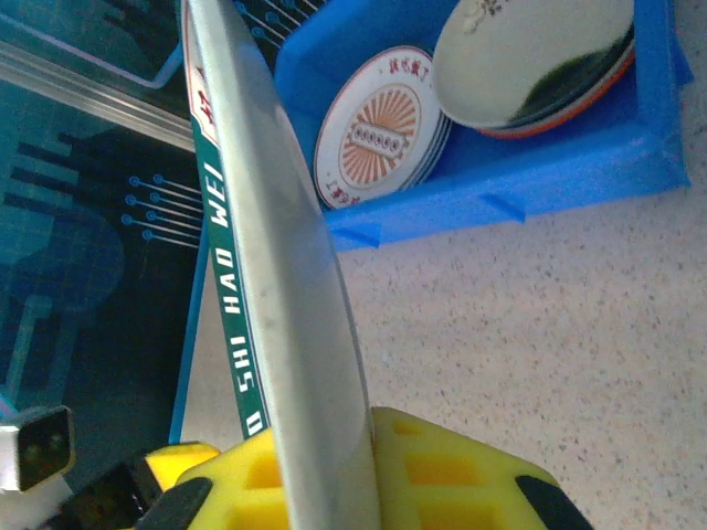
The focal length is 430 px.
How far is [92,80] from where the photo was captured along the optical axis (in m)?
0.719

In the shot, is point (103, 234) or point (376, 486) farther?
point (103, 234)

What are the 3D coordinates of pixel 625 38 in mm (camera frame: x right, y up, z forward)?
(165, 142, 262)

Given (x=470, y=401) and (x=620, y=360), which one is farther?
(x=470, y=401)

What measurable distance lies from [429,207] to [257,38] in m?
0.460

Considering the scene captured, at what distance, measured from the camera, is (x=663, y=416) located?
23.5 centimetres

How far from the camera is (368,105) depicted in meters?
0.459

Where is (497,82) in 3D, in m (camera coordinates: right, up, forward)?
(0.112, 0.148, 0.338)

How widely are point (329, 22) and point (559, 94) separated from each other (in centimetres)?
25.8

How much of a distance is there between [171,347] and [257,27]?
0.554 metres

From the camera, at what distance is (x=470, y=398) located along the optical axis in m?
0.327

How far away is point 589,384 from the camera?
267 millimetres

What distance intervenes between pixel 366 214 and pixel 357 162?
0.159 meters

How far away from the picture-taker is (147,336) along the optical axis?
76.5cm

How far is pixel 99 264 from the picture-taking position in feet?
2.385

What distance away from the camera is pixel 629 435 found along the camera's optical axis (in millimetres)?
245
